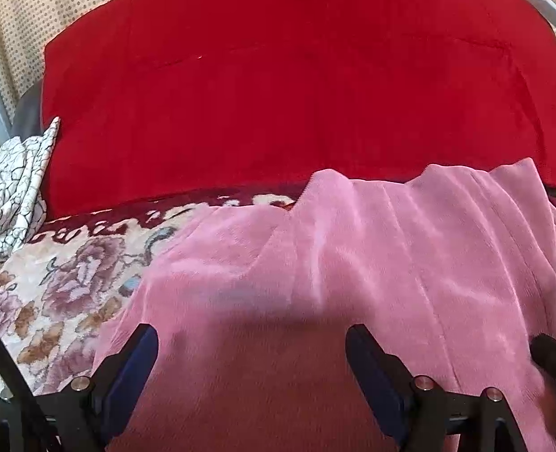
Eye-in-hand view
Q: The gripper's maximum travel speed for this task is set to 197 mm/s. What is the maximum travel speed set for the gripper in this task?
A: 197 mm/s
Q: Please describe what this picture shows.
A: A rumpled pink cloth is spread over a floral-patterned surface in front of a large red covering, with black gripper parts visible along the lower edge.
Q: distance from camera to the red cover @ (296, 80), in centimeters? Just the number.
A: 37.8
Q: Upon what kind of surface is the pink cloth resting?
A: On a floral-patterned surface.
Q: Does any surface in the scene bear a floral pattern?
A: Yes, one does.
Q: Camera distance of the point at (326, 50), in centimeters? Just the number.
A: 36.9
